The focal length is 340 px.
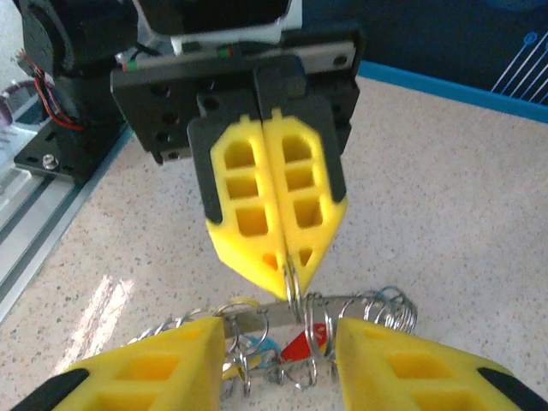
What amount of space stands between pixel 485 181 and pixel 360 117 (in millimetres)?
184

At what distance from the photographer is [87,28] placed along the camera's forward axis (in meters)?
0.27

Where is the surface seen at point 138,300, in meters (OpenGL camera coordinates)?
(-0.108, -0.073, -0.264)

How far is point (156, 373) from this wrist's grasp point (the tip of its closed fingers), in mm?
34

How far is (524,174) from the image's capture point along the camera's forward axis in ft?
1.50

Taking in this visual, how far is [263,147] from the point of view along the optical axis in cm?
11.7

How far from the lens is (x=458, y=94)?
0.57 metres

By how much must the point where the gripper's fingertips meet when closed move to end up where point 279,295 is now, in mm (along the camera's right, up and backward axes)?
(0, 5, -21)

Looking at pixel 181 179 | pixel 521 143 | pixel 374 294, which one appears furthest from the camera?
pixel 521 143

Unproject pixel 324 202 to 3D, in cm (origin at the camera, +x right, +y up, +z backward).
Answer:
(1.7, 0.2, -11.8)

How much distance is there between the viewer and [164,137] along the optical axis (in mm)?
145

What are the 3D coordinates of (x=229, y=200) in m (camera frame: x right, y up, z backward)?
(-0.015, 0.003, -0.113)

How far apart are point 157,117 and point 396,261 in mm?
273

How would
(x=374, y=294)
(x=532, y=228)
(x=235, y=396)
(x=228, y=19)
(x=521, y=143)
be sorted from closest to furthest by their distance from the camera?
(x=228, y=19) → (x=235, y=396) → (x=374, y=294) → (x=532, y=228) → (x=521, y=143)

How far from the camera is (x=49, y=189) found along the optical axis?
313 mm

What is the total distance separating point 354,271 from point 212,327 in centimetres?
25.2

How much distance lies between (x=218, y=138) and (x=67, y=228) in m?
0.24

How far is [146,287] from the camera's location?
272 mm

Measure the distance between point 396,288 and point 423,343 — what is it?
252 millimetres

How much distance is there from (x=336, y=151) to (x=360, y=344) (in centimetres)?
7.0

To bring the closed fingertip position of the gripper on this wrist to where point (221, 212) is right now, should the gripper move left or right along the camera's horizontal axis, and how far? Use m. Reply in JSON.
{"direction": "left", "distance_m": 0.019}

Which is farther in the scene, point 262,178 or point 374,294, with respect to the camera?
point 374,294

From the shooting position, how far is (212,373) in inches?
3.11

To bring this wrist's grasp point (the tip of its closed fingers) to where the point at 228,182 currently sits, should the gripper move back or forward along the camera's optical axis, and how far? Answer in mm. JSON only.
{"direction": "forward", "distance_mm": 22}

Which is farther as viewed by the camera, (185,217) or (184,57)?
(185,217)

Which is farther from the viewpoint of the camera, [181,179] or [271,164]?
[181,179]

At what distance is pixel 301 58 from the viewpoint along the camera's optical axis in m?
0.14
